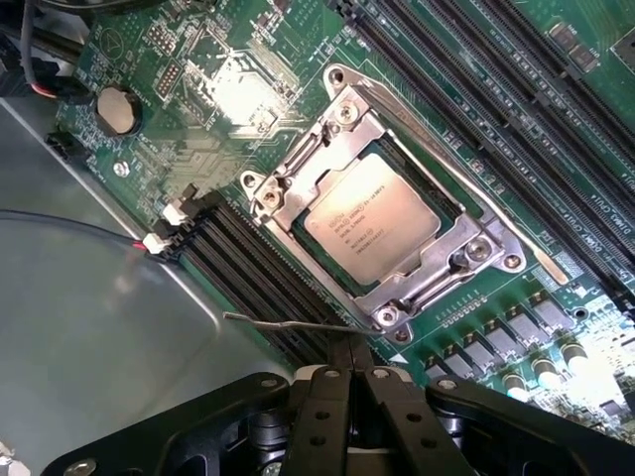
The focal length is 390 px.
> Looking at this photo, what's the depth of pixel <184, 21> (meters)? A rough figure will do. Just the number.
0.16
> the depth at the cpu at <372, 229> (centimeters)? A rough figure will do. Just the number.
15
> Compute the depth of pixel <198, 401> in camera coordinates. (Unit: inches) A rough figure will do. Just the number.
4
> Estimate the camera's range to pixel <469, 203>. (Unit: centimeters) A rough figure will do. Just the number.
14
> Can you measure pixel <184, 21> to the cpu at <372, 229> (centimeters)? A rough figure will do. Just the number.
11
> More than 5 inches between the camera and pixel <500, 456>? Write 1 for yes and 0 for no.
0
